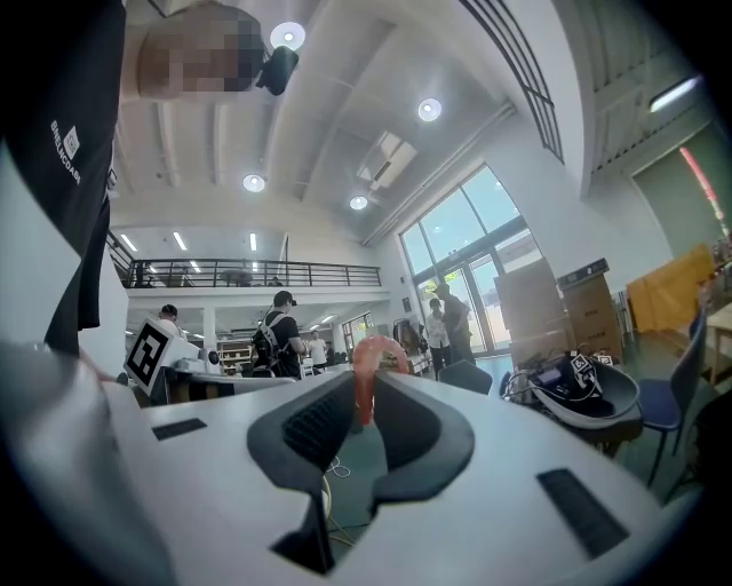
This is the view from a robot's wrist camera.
Pick the farther one: the curled shrimp located at <370, 367> or the surface at <485, 283>.
Options: the surface at <485, 283> | the curled shrimp located at <370, 367>
=> the surface at <485, 283>
how far apart the surface at <440, 332> and the surface at <236, 253>
Options: 10.0 feet | 21.0 feet
=> 21.0 feet
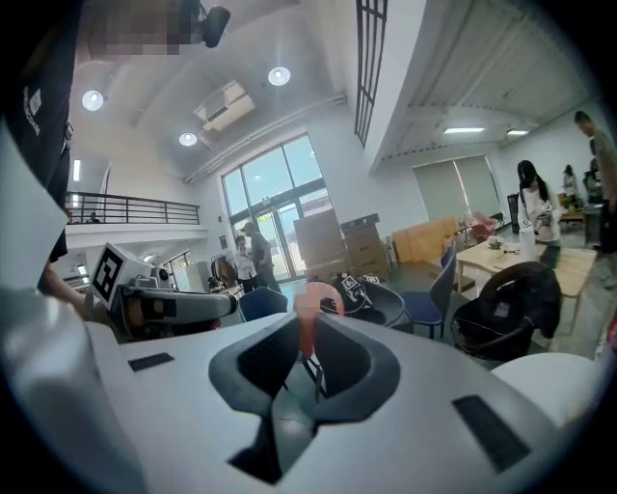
Pick the farther one: the surface at <409, 248> or the shrimp located at <311, 300>.
Options: the shrimp located at <311, 300> | the surface at <409, 248>
=> the surface at <409, 248>
how far apart the shrimp located at <311, 300> and the surface at <335, 115>
Options: 2.2 feet | 8.4 feet | 16.5 feet | 4.3 feet
=> 16.5 feet
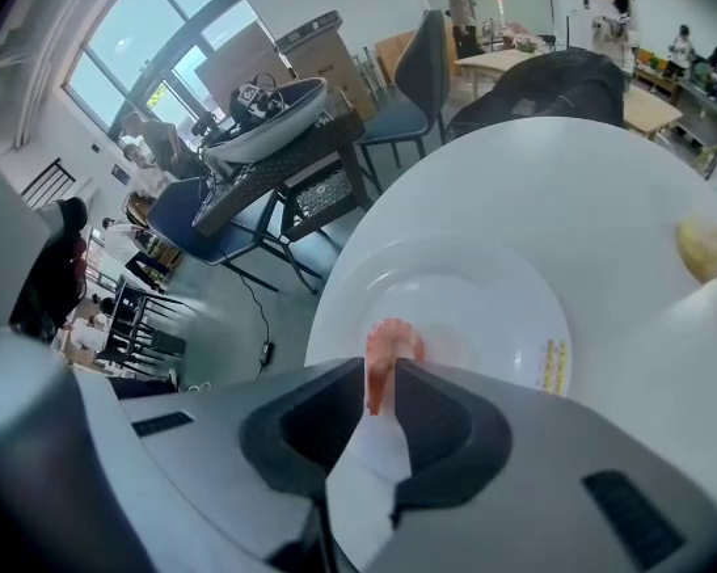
Pick the farther one: the shrimp located at <384, 342> or the surface at <408, 227>.
Options: the shrimp located at <384, 342> | the surface at <408, 227>
=> the surface at <408, 227>
how far apart the surface at <303, 125> and the shrimp located at <384, 342>
Options: 1.4 feet | 2.8 feet | 5.5 feet
=> 1.4 feet
